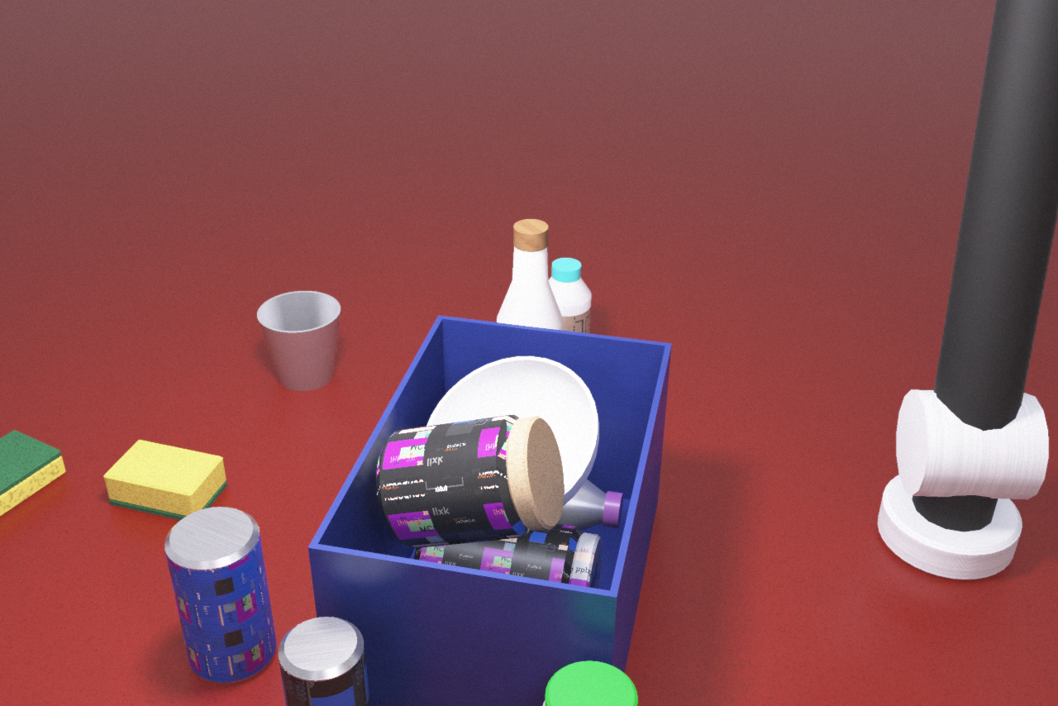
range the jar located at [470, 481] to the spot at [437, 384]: 9.3 in
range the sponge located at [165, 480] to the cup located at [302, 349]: 8.1 in
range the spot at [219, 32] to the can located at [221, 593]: 64.6 in
